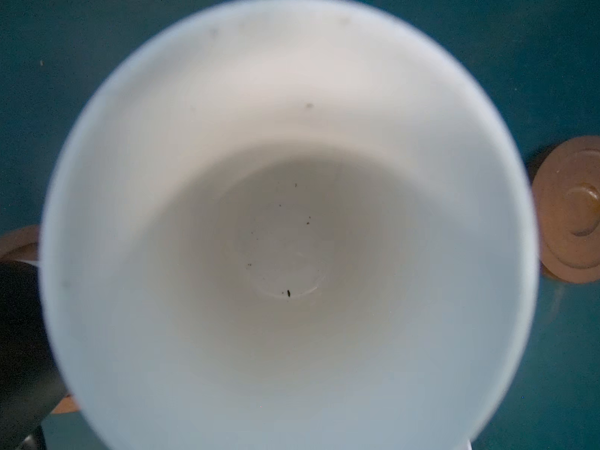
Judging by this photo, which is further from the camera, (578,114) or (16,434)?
(578,114)

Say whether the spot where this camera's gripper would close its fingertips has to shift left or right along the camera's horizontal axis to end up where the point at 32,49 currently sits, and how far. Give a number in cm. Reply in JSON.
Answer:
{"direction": "left", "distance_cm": 15.9}

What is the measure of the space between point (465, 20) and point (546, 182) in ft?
0.426

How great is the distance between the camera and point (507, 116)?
0.686ft

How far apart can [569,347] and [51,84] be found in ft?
1.407

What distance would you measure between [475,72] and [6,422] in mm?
319

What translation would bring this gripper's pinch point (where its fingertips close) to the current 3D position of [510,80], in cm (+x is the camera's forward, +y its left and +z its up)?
(12.1, -16.6, 16.2)

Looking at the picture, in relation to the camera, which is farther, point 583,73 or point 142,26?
point 583,73

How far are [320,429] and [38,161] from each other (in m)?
0.211

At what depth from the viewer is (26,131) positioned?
155mm

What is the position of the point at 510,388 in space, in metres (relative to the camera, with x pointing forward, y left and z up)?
(0.205, -0.177, -0.128)

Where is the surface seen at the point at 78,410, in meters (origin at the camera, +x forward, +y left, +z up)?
(0.151, 0.146, -0.114)

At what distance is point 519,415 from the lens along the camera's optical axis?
206 mm

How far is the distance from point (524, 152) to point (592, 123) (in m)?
0.067

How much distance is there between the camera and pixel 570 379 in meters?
0.215

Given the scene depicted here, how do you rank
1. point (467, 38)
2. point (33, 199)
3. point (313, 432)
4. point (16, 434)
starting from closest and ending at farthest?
point (313, 432) → point (16, 434) → point (33, 199) → point (467, 38)

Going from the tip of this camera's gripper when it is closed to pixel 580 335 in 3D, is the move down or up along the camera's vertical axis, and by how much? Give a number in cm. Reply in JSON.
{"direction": "down", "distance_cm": 3.0}

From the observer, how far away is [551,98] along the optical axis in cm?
21.6

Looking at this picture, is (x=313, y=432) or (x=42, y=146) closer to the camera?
(x=313, y=432)

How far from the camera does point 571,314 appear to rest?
0.216 m

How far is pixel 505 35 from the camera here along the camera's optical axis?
0.210 metres

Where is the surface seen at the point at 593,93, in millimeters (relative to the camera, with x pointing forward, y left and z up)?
(222, -238, 99)

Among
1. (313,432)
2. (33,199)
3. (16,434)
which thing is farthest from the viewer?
(33,199)

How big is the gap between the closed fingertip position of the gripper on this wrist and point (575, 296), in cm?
27.0

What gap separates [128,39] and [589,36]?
34.4cm

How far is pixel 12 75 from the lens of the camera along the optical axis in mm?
155

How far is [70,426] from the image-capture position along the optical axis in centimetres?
15.0
